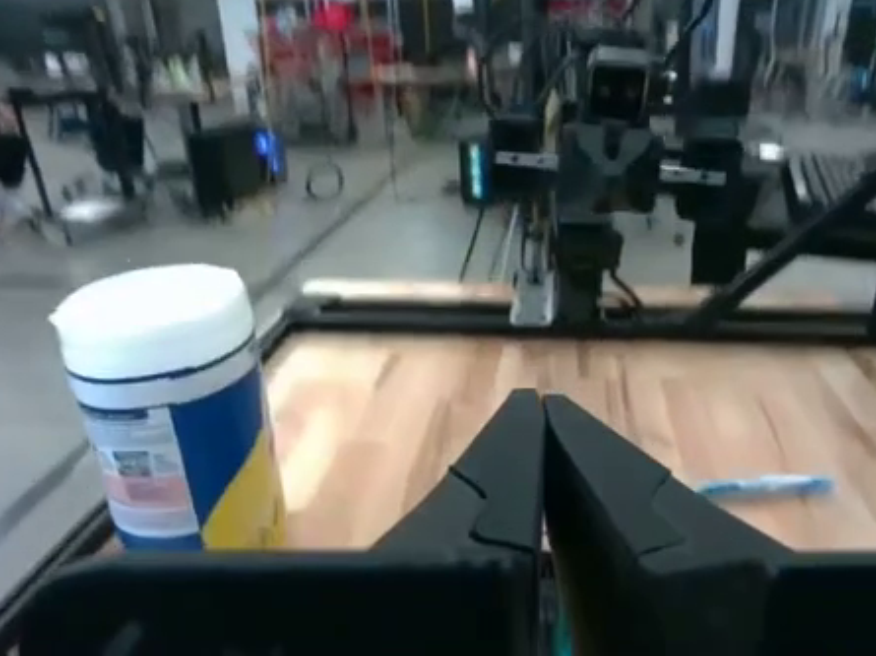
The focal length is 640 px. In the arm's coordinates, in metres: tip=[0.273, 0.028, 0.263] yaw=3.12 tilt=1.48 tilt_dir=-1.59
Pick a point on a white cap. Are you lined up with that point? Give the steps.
White cap: at (154, 320)
Going straight down, the gripper lands: below the picture
Offset right in the picture ≈ -0.196 m
Offset up in the picture ≈ 0.227 m
Picture right, in the arm's axes = (cos(yaw), sin(yaw)) = (cos(3.12), sin(3.12)) = (-1.000, 0.022)
Picture up, in the arm's axes = (-sin(yaw), cos(yaw)) = (-0.022, -1.000)
Move = offset right * picture right + offset up * picture up = -0.196 * (-1.000, 0.022) + 0.227 * (-0.022, -1.000) = (0.191, -0.231) m
New position = tip + move = (0.273, 0.028) + (0.191, -0.231) = (0.464, -0.203) m
Length of the move = sqrt(0.191^2 + (-0.231)^2) = 0.300 m
Lined up (within 0.02 m)? 0.300 >= 0.02, so no
